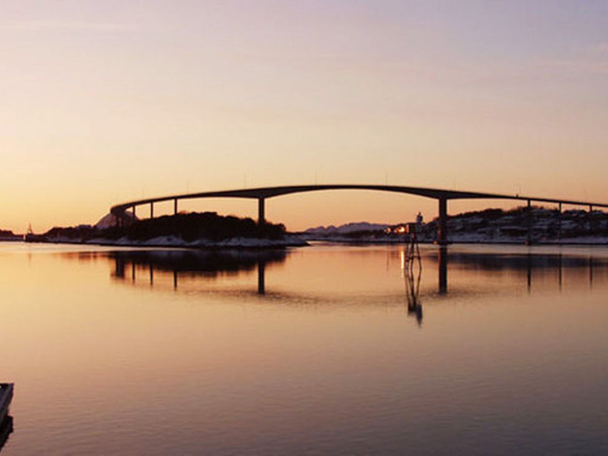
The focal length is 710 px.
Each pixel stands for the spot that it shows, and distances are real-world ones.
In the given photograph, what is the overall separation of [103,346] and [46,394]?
5.76 metres

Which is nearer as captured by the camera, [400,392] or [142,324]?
[400,392]

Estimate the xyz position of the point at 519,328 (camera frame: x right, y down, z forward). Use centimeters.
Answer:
(732, 342, 2402)

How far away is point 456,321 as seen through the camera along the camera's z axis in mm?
26058

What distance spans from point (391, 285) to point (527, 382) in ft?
90.1

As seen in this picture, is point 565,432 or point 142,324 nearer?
point 565,432

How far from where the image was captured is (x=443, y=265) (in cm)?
6783

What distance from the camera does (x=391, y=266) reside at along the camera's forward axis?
66159 mm

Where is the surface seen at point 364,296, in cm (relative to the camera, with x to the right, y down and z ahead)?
(307, 345, 3577)

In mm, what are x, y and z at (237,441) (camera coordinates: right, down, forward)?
(-1075, 3469, 11465)

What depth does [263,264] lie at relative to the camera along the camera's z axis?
226 ft

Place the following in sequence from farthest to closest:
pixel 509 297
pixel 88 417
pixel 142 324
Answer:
pixel 509 297
pixel 142 324
pixel 88 417

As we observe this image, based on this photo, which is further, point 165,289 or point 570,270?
point 570,270

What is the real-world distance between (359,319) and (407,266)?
39977mm

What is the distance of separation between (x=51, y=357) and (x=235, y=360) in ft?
16.8

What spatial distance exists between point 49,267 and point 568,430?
59.4m

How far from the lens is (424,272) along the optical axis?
183 feet

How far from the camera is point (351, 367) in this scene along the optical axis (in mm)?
17340

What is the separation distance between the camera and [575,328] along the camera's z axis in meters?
24.2

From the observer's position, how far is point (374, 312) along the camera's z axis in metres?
28.8

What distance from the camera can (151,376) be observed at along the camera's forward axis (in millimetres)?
16606

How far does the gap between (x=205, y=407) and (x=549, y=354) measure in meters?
10.2

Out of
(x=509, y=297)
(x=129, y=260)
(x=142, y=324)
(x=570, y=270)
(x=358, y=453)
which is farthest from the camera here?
(x=129, y=260)
